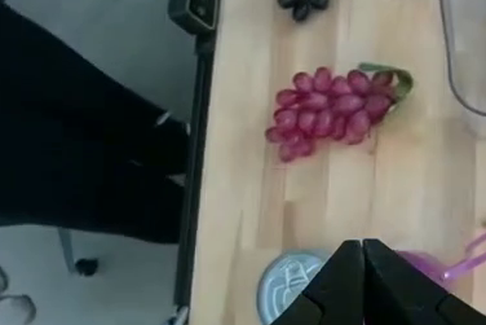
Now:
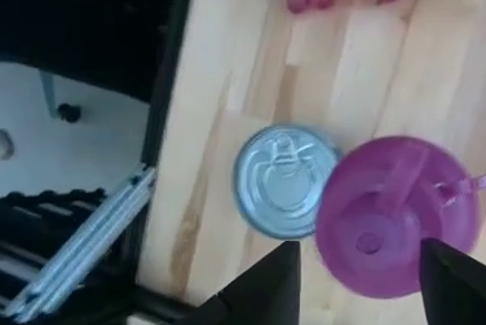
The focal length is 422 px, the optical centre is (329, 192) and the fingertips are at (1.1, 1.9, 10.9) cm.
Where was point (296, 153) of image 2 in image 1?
[305, 274]
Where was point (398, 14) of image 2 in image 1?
[366, 151]
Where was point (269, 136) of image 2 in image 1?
[281, 264]
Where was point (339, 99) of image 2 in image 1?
[332, 222]
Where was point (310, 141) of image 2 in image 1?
[315, 262]
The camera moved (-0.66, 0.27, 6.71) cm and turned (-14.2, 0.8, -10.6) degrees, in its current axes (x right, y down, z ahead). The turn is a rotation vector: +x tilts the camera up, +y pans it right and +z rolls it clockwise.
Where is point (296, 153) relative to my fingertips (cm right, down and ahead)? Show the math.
Same point in image 1: (305, 274)
Lens distortion: small
Corrected for the turn = (305, 274) rotated by (14.2, -0.8, 10.6) degrees = (295, 163)
Disparity in y = 163 - 153 = 10 px
Pixels from centre = 163 - 192 = -29 px
Depth = (focal length * move down - pixels from centre * move ahead) / disparity = (422 * 0.27 - (-29) * 6.71) / 10 = (113.94 - (-194.59)) / 10 = 308.53 / 10 = 30.9 cm
Right of the camera = (x - centre x) * depth / focal length = (296 - 329) * 30.9 / 422 = -2.4 cm
Down from the camera = (y - centre y) * depth / focal length = (153 - 192) * 30.9 / 422 = -2.9 cm
From the fingertips = (right, down, depth) - fingertips = (-2.4, -2.9, 30.9) - (1.1, 1.9, 10.9) = (-3.5, -4.8, 20.0) cm
Between the fingers? no
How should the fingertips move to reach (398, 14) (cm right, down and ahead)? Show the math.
Same point in image 1: (366, 151)
Lens distortion: small
Corrected for the turn = (366, 151) rotated by (14.2, -0.8, 10.6) degrees = (379, 49)
Disparity in y = 49 - 14 = 35 px
Pixels from centre = 49 - 192 = -143 px
Depth = (focal length * move down - pixels from centre * move ahead) / disparity = (422 * 0.27 - (-143) * 6.71) / 35 = (113.94 - (-959.53)) / 35 = 1073.47 / 35 = 30.7 cm
Right of the camera = (x - centre x) * depth / focal length = (398 - 329) * 30.7 / 422 = 5.0 cm
Down from the camera = (y - centre y) * depth / focal length = (14 - 192) * 30.7 / 422 = -12.9 cm
From the fingertips = (right, down, depth) - fingertips = (5.0, -12.9, 30.7) - (1.1, 1.9, 10.9) = (3.9, -14.8, 19.8) cm
Between the fingers? no
